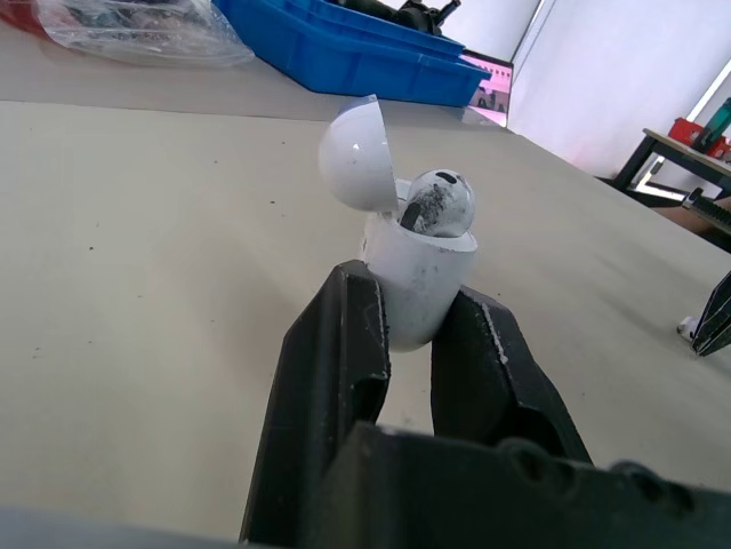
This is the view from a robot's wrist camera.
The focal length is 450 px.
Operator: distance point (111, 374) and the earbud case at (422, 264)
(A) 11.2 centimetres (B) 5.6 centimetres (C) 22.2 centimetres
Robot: A
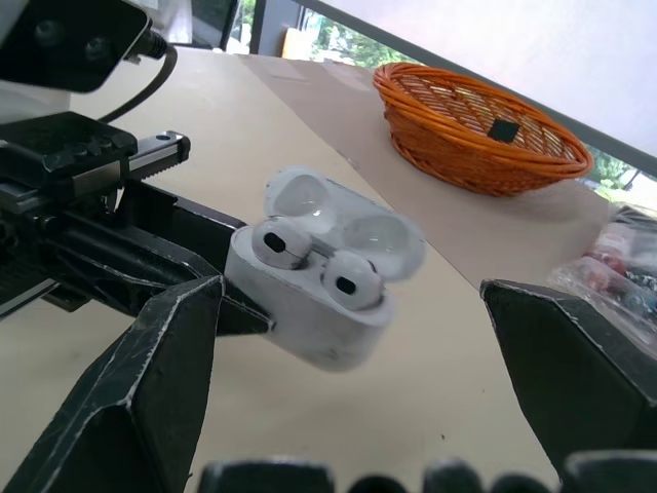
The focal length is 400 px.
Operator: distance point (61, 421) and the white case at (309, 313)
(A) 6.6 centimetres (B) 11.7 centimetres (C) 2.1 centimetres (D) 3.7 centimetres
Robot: A
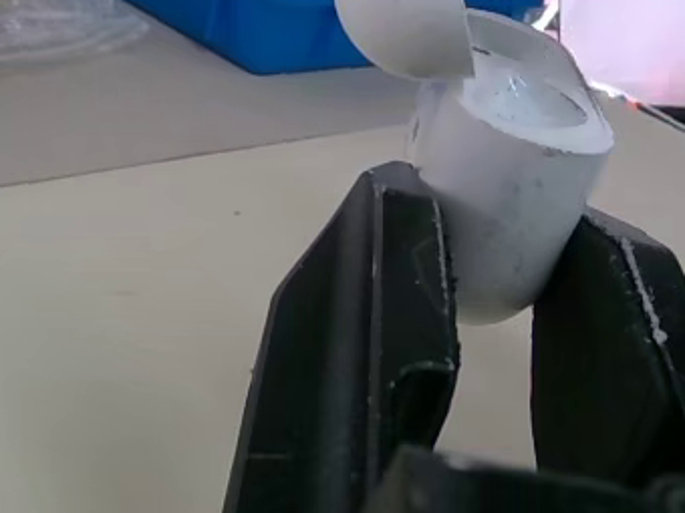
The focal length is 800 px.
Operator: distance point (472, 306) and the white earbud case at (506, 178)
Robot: 1.7 centimetres.
